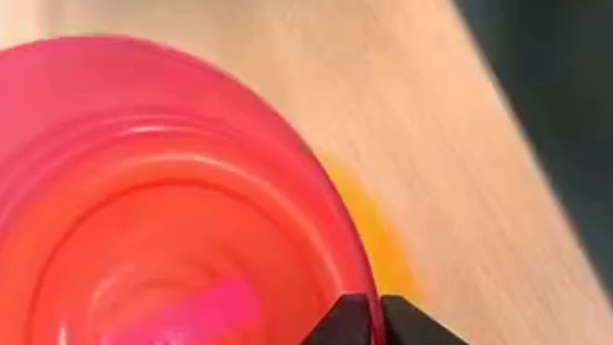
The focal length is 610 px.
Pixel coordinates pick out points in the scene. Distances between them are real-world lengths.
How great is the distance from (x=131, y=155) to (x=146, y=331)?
1.64 inches

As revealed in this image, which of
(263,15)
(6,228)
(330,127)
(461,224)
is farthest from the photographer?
(263,15)

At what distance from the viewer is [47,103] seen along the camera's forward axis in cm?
13.4

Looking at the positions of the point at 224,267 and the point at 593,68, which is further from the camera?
the point at 593,68

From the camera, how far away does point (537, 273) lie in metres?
0.15

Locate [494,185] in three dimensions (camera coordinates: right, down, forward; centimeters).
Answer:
(5.3, 0.4, 16.8)

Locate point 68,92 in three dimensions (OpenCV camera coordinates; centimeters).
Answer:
(-5.2, -1.7, 13.4)

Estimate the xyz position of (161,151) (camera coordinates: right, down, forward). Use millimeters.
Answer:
(-34, -5, 141)

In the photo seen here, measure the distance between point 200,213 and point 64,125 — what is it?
0.04m

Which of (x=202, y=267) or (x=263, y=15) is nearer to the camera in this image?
(x=202, y=267)

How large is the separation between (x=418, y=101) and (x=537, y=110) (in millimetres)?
35

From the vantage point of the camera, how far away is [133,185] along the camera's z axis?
0.14 meters

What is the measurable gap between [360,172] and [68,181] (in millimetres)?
82

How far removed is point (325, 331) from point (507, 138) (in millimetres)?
107

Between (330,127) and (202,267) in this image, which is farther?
(330,127)

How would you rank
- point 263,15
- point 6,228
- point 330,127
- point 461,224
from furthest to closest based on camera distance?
point 263,15
point 330,127
point 461,224
point 6,228

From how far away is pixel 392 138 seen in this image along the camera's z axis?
18.3 centimetres

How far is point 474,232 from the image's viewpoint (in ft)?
0.54

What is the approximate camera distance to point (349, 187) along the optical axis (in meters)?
0.18

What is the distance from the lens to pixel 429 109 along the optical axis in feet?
0.60

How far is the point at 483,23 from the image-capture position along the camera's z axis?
196mm

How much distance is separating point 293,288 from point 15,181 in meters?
0.07

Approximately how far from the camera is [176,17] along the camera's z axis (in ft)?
0.75
